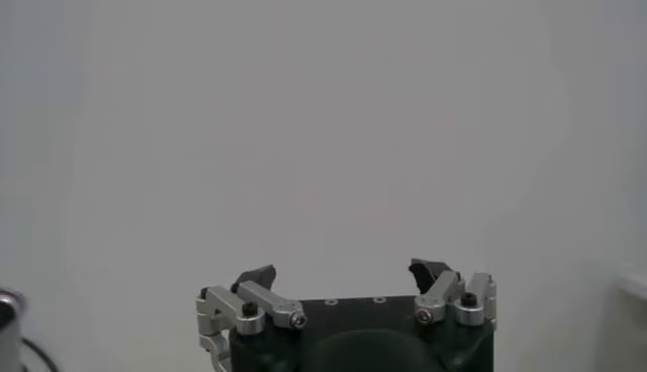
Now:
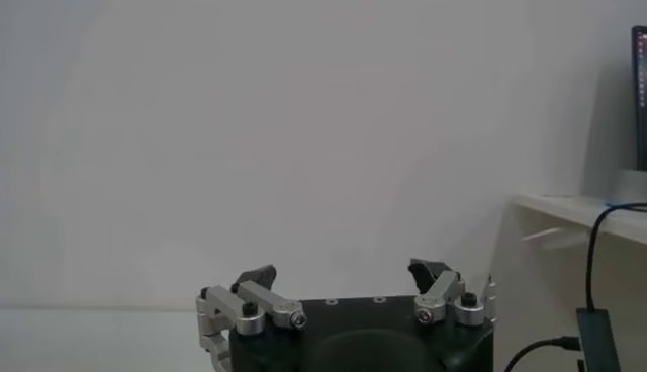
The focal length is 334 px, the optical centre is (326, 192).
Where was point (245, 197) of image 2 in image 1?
[306, 276]
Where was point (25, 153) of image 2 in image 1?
[102, 232]
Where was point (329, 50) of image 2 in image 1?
[391, 123]
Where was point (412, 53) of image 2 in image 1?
[483, 121]
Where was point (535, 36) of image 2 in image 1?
[631, 95]
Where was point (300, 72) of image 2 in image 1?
[362, 146]
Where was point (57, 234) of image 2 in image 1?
[125, 309]
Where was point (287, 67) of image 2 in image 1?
[348, 142]
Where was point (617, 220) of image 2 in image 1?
out of view
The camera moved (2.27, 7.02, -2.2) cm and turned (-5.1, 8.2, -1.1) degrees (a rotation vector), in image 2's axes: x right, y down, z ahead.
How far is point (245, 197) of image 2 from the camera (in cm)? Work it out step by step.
Match in image 1: (306, 276)
Lens distortion: small
With the camera's turn undone = (306, 276) rotated by (5.1, -8.2, 1.1) degrees = (257, 245)
Parallax in y = 245 - 197 = 48 px
Pixels from centre = 245 - 192 = 53 px
Depth = (focal length · move down - pixels from centre · move ahead) / parallax = (334 · 7.02 - 53 · (-2.2)) / 48 = (2344.68 - (-116.6)) / 48 = 2461.28 / 48 = 51.3 cm
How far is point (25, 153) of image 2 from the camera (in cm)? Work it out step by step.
Match in image 1: (102, 232)
Lens distortion: small
With the camera's turn undone = (102, 232) rotated by (5.1, -8.2, 1.1) degrees = (26, 200)
Parallax in y = 200 - 153 = 47 px
Pixels from centre = 200 - 192 = 8 px
Depth = (focal length · move down - pixels from centre · move ahead) / parallax = (334 · 7.02 - 8 · (-2.2)) / 47 = (2344.68 - (-17.6)) / 47 = 2362.28 / 47 = 50.3 cm
